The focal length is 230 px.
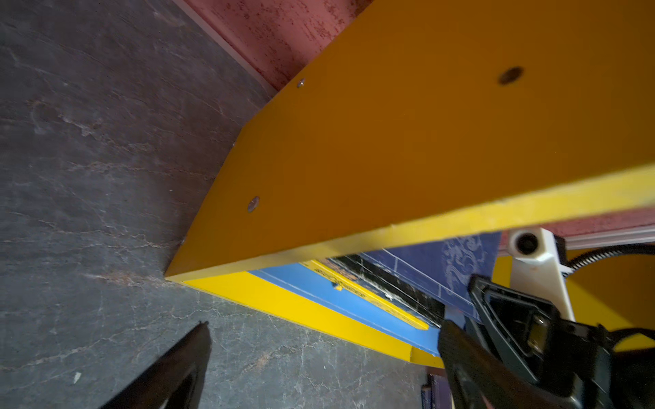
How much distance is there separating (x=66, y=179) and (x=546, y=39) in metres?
0.296

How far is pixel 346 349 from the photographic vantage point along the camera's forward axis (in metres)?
0.368

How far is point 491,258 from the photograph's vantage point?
215mm

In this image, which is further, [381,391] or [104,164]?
[381,391]

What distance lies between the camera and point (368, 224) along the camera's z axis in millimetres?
74

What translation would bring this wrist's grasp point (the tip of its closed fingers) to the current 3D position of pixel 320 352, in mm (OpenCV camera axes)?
(-6, 149, 236)

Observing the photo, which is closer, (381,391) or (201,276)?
(201,276)

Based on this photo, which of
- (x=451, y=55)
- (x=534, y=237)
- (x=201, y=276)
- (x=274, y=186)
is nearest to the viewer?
(x=451, y=55)

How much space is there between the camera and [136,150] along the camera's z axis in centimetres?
22.5

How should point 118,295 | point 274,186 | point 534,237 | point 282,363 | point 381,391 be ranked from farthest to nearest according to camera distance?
1. point 381,391
2. point 282,363
3. point 534,237
4. point 118,295
5. point 274,186

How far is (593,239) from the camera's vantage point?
637 mm

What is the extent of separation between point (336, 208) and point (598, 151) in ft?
0.221

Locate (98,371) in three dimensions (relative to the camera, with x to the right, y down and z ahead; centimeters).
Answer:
(-17.1, 11.9, 17.3)

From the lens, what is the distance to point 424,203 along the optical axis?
64 mm

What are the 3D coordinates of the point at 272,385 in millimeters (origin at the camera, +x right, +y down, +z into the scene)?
(-61, 199, 267)

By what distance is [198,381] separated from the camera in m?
0.085

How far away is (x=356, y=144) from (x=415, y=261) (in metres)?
0.104

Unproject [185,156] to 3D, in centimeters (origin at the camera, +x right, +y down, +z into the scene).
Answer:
(-15.6, -4.9, 25.7)

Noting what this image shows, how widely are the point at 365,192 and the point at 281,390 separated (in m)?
0.294

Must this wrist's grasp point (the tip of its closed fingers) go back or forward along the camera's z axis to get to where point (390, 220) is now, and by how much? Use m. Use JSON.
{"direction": "back", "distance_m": 0.025}

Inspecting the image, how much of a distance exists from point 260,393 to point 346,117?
0.288 meters

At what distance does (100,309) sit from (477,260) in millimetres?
316

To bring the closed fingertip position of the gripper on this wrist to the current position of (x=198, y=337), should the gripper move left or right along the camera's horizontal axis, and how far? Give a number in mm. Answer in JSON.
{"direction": "left", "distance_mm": 47}

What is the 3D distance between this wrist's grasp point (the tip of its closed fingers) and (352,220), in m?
0.049

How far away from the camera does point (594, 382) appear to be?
0.169m

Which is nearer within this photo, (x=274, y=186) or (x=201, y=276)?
(x=274, y=186)

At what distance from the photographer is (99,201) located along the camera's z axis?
7.73 inches
